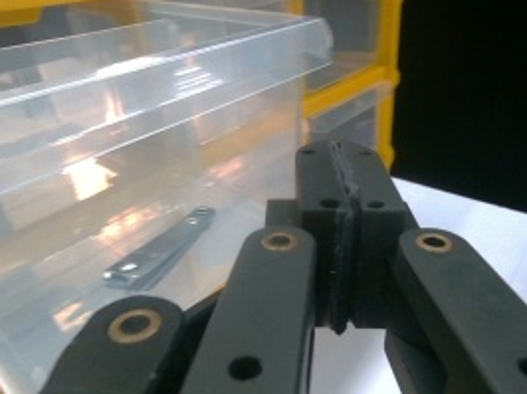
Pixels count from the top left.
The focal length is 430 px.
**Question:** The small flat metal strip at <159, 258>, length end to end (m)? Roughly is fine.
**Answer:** 0.07 m

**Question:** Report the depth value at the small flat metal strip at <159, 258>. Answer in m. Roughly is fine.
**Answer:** 0.24 m

